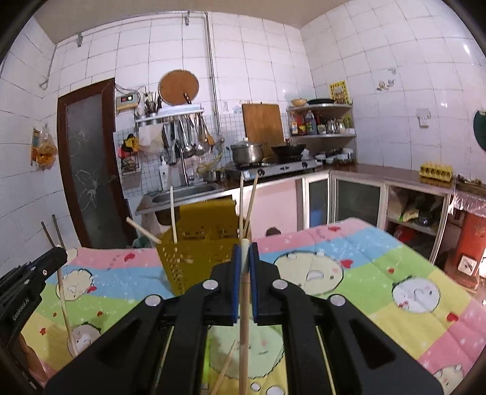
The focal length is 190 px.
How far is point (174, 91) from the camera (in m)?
1.38
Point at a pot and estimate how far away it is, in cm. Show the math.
Position in the image: (245, 152)
Edge pixels: (231, 153), (262, 149)
Span in pixels = sqrt((262 - 231)**2 + (153 - 149)**2) = 31 px
Actual span ~ 23.6 cm
Distance = focal length * actual span / span in pixels = 190 * 23.6 / 31 = 144.6 cm
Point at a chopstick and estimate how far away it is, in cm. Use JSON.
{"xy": [151, 236], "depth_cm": 27.2}
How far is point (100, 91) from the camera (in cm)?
109.9
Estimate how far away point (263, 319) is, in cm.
6.6
